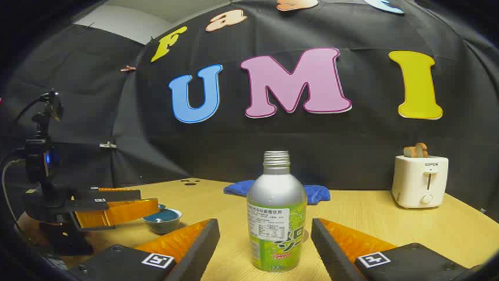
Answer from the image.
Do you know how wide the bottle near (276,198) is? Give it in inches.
2.3 in
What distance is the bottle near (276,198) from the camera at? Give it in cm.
16.5 cm
